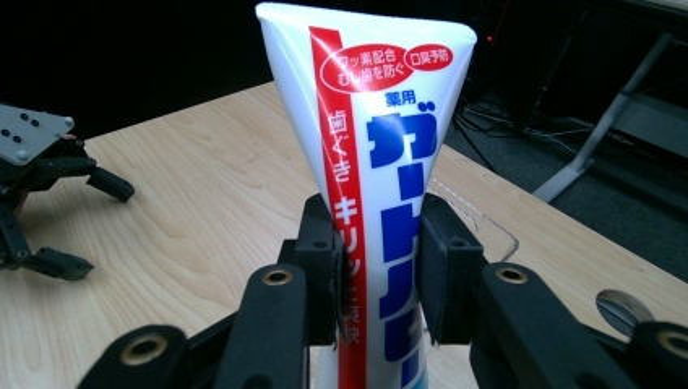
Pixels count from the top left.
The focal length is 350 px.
point column 395, row 260 distance from viewpoint: 3.5 inches
line length the white toothpaste tube located at column 382, row 146 to point column 395, row 260: 1.1 inches
the white toothpaste tube located at column 382, row 146 distance from viewpoint: 3.3 inches
distance from camera to point column 390, row 67: 3.2 inches
point column 133, row 138 depth: 17.6 inches
front-most of point column 302, row 185, point column 529, row 143: point column 302, row 185
point column 330, row 86 depth from viewpoint: 3.2 inches
Distance (point column 529, row 143, point column 302, row 185): 67.7 inches
